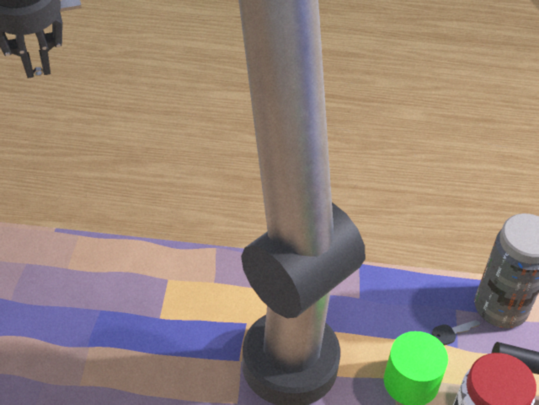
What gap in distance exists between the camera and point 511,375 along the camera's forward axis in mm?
876

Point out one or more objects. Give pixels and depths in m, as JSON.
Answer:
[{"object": "key", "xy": [450, 332], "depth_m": 1.049}]

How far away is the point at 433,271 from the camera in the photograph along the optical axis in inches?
43.52

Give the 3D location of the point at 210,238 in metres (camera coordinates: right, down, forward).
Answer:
(-0.113, 0.069, 1.916)

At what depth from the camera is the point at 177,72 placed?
2.220m

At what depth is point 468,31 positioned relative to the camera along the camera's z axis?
2370 mm

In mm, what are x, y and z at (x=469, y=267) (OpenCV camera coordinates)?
(385, 124, 1903)

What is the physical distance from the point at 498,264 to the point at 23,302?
19.57 inches

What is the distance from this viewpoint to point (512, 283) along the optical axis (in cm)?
99.6

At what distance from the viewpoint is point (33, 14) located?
0.979 metres

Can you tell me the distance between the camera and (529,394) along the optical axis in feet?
2.838

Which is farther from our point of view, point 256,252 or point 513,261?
point 513,261

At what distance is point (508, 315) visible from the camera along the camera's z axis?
1.035 metres

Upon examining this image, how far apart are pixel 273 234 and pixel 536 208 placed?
129.2cm

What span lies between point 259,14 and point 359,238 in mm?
254

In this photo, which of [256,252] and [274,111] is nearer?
[274,111]

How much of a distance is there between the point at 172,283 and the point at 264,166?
0.324 metres

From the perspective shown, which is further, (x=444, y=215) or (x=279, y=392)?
(x=444, y=215)
